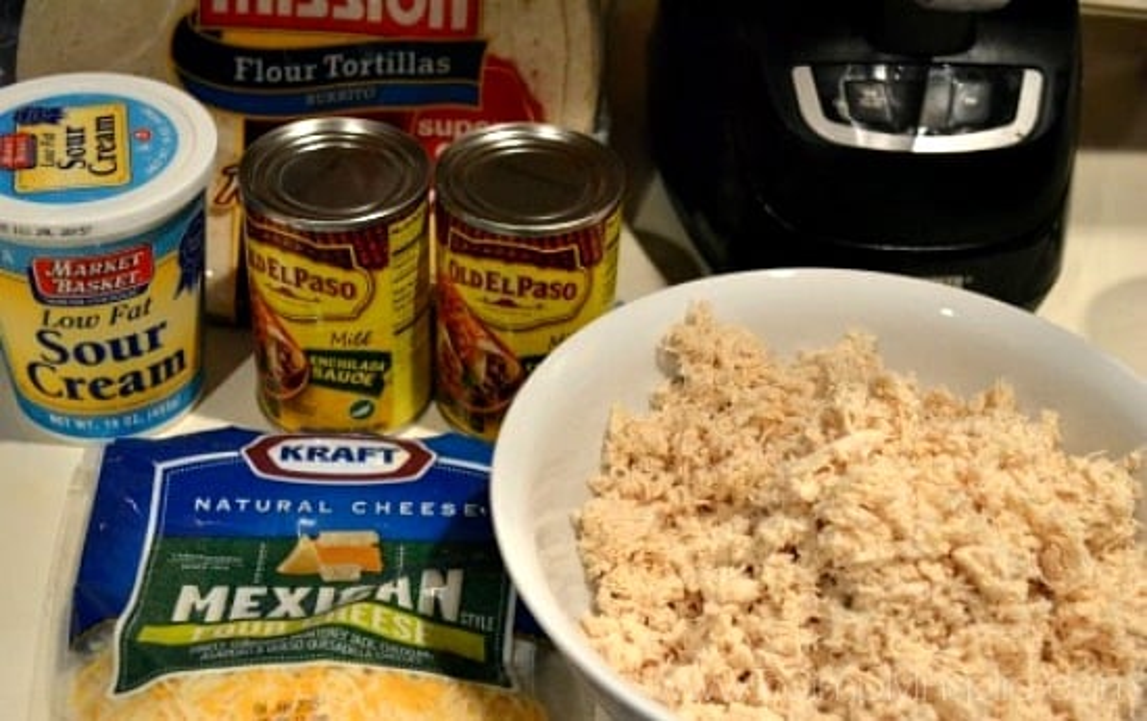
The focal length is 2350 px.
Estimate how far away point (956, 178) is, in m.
0.869
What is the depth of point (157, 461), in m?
0.863
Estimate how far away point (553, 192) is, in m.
0.848
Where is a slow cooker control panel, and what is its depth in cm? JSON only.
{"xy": [918, 105], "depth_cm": 87.4}
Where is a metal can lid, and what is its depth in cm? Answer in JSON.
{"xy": [334, 173], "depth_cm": 85.3}
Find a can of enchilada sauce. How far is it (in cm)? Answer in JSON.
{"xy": [518, 261], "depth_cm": 83.5}
